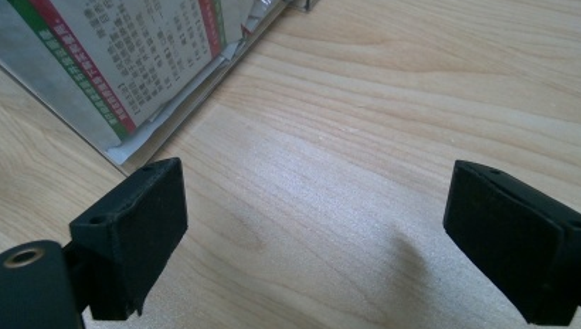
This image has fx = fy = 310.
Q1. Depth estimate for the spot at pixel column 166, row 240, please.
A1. Approx. 79 millimetres

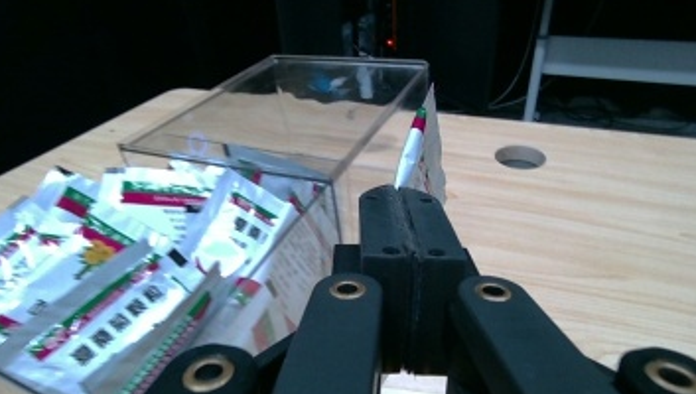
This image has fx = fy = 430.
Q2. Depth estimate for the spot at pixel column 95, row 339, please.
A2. Approx. 183 millimetres

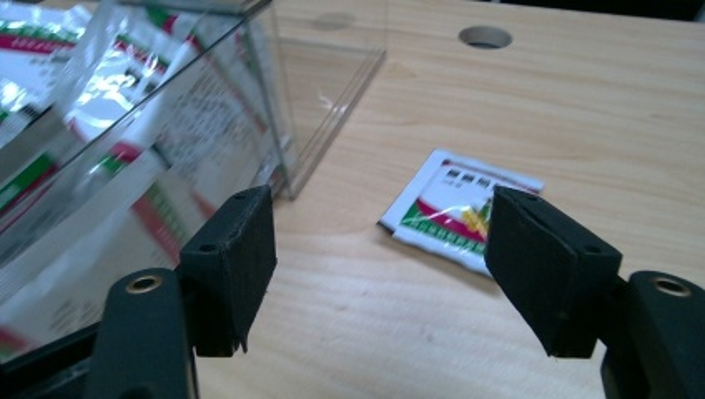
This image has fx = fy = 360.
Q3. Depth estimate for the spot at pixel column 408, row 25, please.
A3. Approx. 367 millimetres

